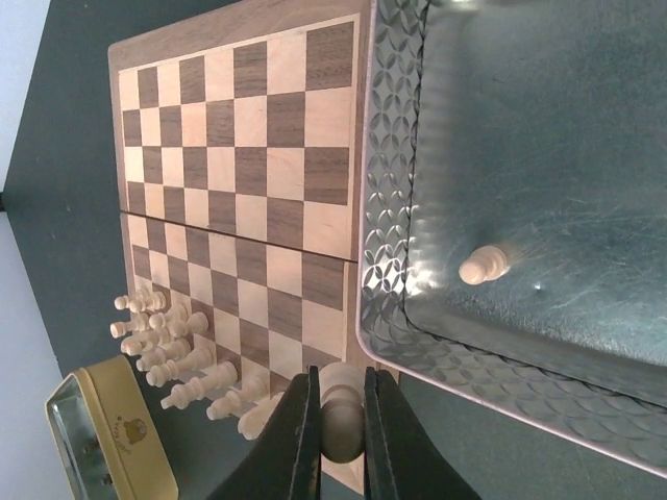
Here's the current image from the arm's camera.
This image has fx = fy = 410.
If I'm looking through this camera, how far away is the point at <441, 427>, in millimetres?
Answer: 225 mm.
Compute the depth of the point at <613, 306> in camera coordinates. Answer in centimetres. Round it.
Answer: 16 cm.
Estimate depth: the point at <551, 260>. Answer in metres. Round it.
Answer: 0.17 m.
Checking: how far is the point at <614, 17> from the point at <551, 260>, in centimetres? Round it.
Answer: 9 cm.
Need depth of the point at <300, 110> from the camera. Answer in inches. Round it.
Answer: 9 in.
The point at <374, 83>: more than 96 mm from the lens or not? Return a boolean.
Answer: True
